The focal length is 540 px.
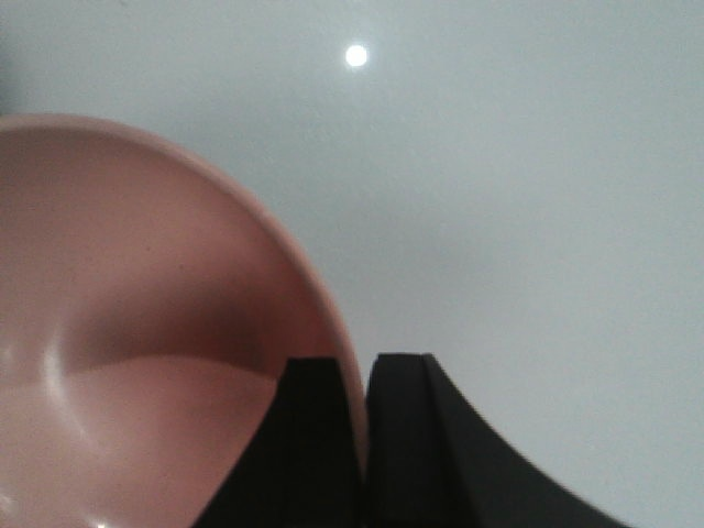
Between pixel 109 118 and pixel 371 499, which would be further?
pixel 109 118

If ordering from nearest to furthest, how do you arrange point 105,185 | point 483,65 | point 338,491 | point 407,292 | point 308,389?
1. point 338,491
2. point 308,389
3. point 105,185
4. point 407,292
5. point 483,65

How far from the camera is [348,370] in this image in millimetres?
106

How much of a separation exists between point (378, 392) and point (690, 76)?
0.286 m

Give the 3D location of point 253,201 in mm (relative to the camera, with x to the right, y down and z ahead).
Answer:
(-49, -25, 279)

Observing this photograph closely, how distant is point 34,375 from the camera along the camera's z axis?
155 millimetres

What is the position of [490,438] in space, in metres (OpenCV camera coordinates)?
(0.021, 0.028, 0.080)

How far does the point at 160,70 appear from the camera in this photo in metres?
0.313

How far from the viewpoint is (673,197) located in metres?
0.278

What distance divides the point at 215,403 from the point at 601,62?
0.266 metres

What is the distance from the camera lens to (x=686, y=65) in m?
0.291

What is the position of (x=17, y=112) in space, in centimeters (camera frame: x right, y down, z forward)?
(-19.0, -7.9, 31.3)

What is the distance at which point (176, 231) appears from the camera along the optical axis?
0.140 metres

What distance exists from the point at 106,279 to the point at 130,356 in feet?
0.083

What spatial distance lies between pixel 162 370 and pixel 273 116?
0.180 m

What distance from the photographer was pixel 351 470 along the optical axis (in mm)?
77

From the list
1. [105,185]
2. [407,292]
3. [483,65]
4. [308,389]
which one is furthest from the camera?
[483,65]

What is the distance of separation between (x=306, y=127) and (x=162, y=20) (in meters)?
0.111

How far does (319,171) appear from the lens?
29.1cm

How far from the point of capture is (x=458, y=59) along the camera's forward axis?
0.301 m

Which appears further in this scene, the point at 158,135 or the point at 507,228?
the point at 158,135

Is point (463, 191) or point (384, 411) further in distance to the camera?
point (463, 191)

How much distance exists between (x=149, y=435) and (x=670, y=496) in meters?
0.234
